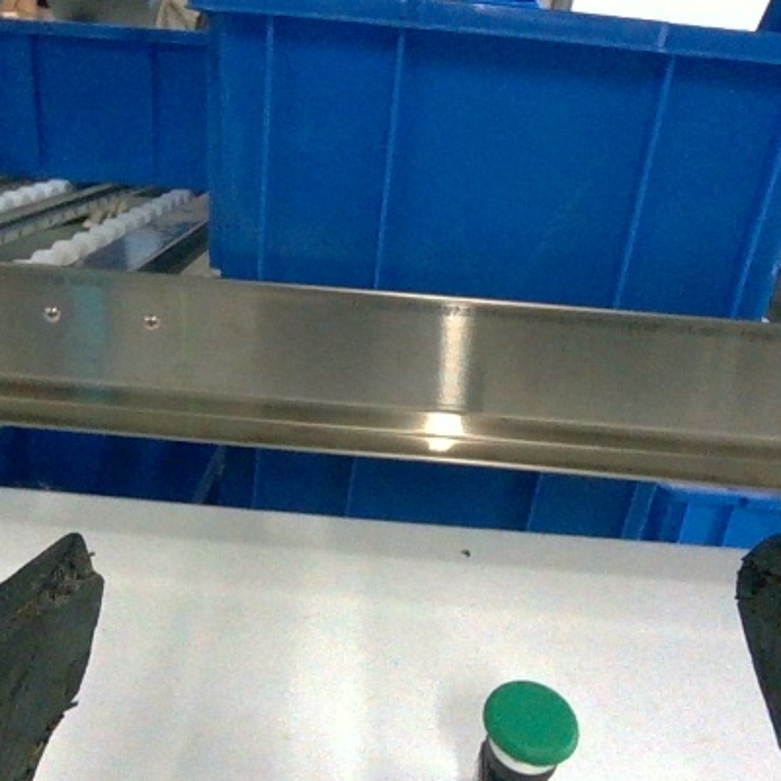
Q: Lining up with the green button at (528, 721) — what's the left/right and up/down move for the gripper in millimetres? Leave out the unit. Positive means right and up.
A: [+61, -201]
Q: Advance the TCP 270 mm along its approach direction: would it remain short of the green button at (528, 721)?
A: no
